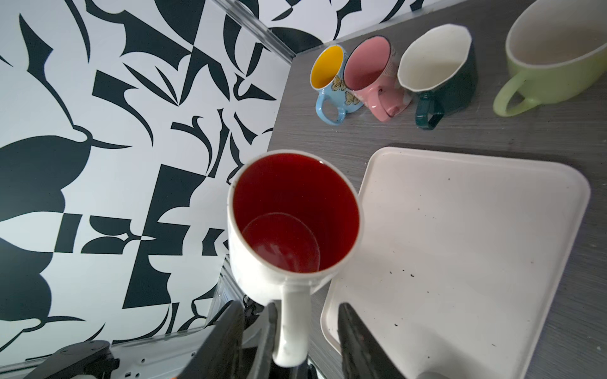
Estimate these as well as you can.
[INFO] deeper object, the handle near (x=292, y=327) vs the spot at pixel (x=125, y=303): spot at pixel (x=125, y=303)
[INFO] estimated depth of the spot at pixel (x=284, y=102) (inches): 28.5
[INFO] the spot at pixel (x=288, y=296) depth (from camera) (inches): 4.2
